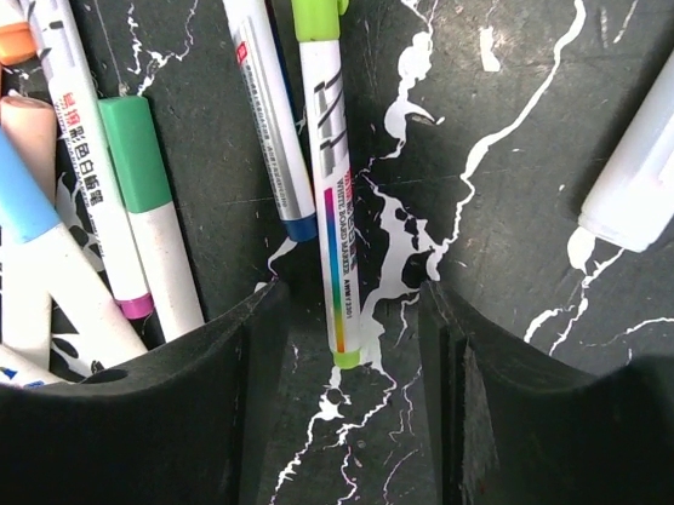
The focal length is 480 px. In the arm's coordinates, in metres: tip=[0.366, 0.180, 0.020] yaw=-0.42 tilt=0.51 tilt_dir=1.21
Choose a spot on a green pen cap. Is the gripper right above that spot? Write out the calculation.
Green pen cap: at (131, 133)
Where the gripper would land: (353, 288)
Gap right in the image ≈ -0.058 m
Gap up in the image ≈ 0.049 m
Image right, in the arm's axes = (cos(yaw), sin(yaw)) = (cos(-0.42), sin(-0.42)) = (0.913, -0.408)
Image up, in the arm's axes = (-sin(yaw), cos(yaw)) = (0.408, 0.913)
Move = gap right · image right + gap up · image up = -0.058 · (0.913, -0.408) + 0.049 · (0.408, 0.913) = (-0.033, 0.068) m
Goal = tip + move = (0.366, 0.180) + (-0.033, 0.068) = (0.333, 0.248) m
Distance to move = √((-0.033)² + 0.068²) = 0.076 m
Lined up (within 0.02 m)? 0.076 ≥ 0.02, so no
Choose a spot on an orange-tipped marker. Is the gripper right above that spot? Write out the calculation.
Orange-tipped marker: at (12, 45)
Where the gripper would land: (353, 288)
Gap right in the image ≈ -0.082 m
Gap up in the image ≈ 0.069 m
Image right, in the arm's axes = (cos(yaw), sin(yaw)) = (cos(-0.42), sin(-0.42)) = (0.913, -0.408)
Image up, in the arm's axes = (-sin(yaw), cos(yaw)) = (0.408, 0.913)
Move = gap right · image right + gap up · image up = -0.082 · (0.913, -0.408) + 0.069 · (0.408, 0.913) = (-0.047, 0.096) m
Goal = tip + move = (0.366, 0.180) + (-0.047, 0.096) = (0.319, 0.276) m
Distance to move = √((-0.047)² + 0.096²) = 0.107 m
Lined up (within 0.02 m)? 0.107 ≥ 0.02, so no
